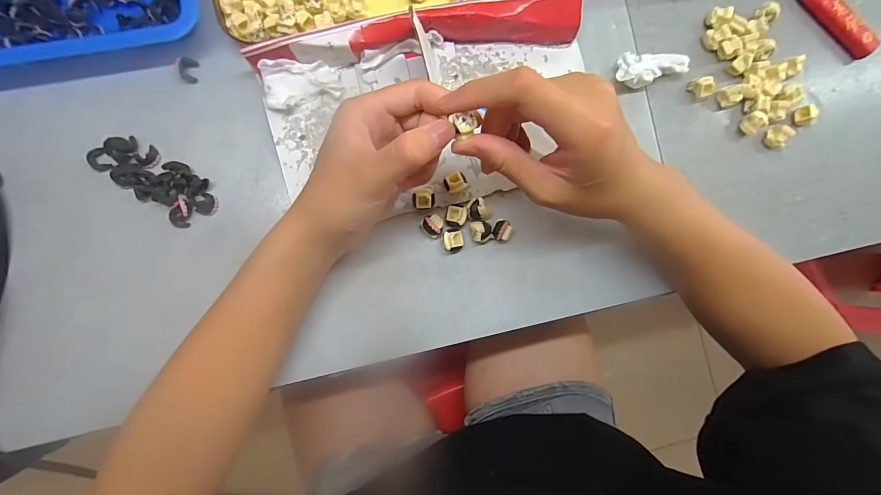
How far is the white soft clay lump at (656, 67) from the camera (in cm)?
28.4
